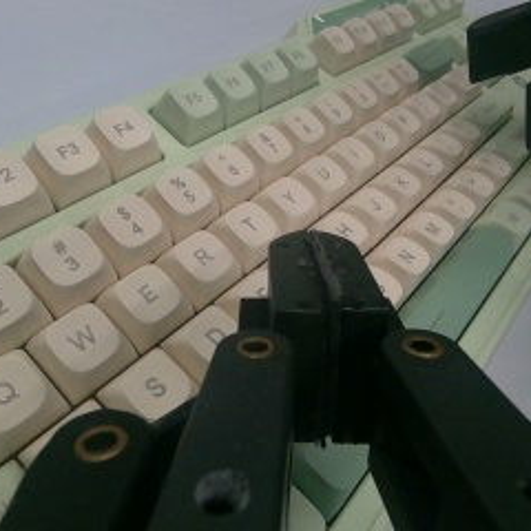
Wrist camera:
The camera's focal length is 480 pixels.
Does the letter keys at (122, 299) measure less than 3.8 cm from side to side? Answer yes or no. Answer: yes
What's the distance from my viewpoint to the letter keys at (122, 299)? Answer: The letter keys at (122, 299) sits about 11.0 cm away.
